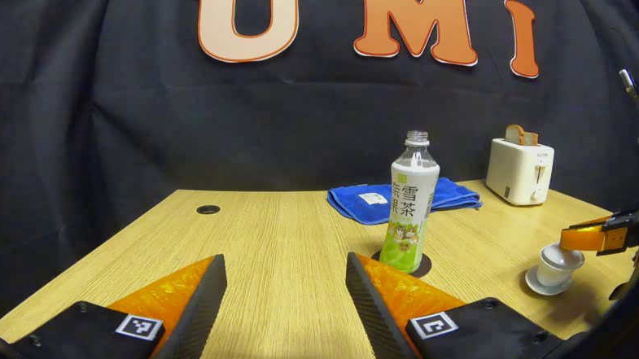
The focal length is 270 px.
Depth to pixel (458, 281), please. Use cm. 32 cm
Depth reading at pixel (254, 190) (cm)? 73 cm
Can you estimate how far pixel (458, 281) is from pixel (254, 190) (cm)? 58 cm
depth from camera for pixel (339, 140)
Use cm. 70 cm
